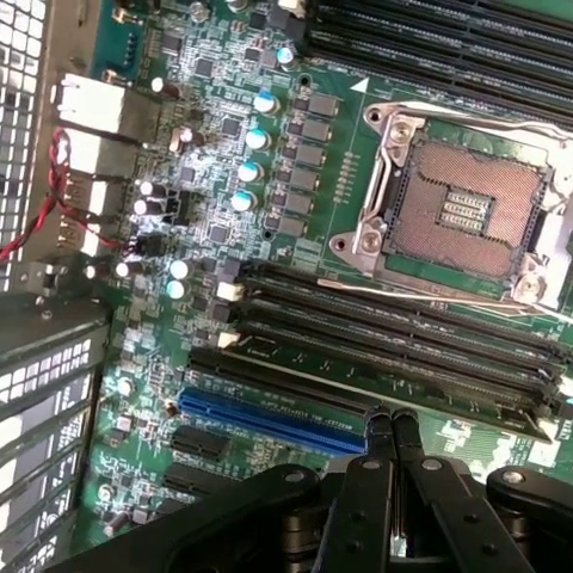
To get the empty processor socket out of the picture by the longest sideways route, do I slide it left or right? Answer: left
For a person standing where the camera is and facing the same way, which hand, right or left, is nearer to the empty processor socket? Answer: right
